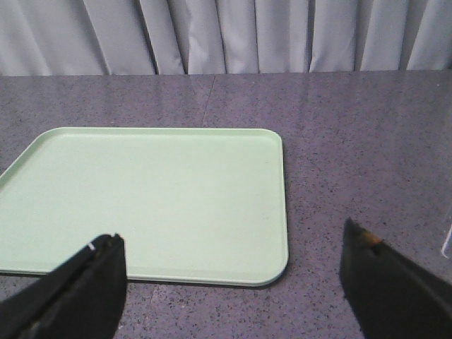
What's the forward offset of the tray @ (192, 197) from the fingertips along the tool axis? In the pointing direction, the distance still to close between the jaws and the tray is 288 mm.
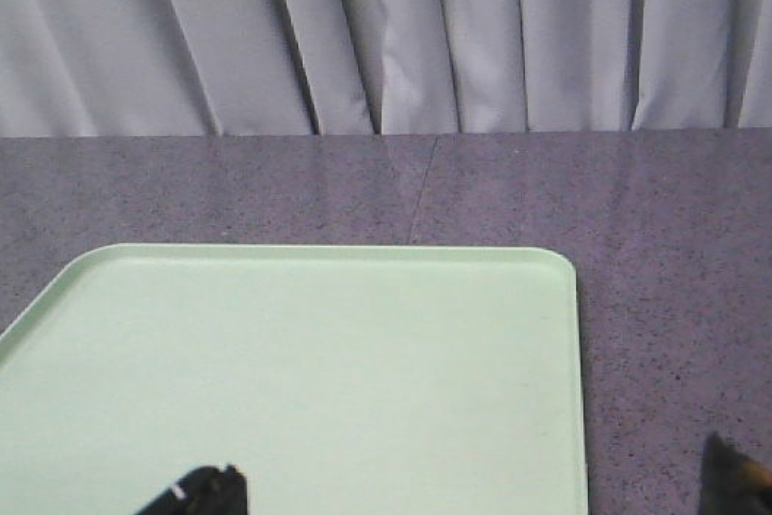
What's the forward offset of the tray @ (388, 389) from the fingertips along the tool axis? In the pointing direction, the distance still to close between the jaws and the tray is 287 mm.
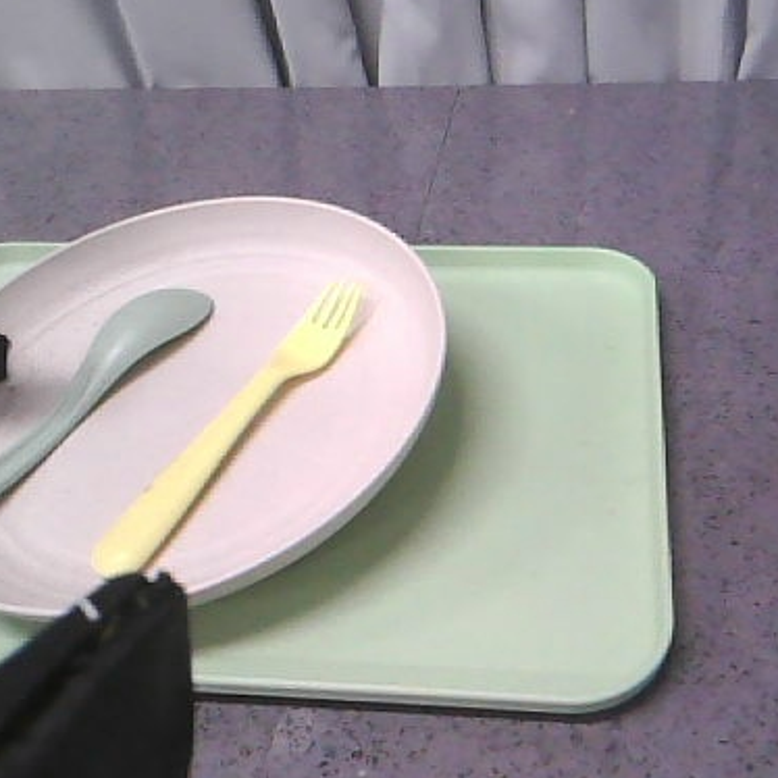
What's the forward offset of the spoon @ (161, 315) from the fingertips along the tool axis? In the pointing direction, the distance still to close between the jaws and the spoon is 374 mm.
